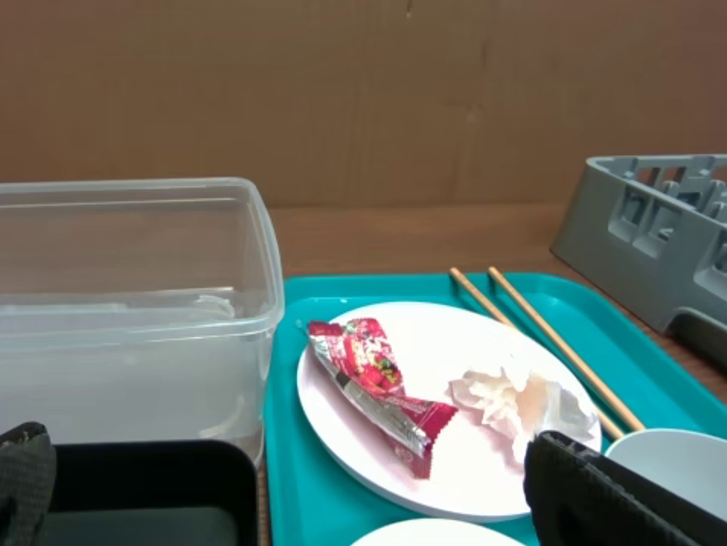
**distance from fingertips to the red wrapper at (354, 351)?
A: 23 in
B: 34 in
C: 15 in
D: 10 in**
D

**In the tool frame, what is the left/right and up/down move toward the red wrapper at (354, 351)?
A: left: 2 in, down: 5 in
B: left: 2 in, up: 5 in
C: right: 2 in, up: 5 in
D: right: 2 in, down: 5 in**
D

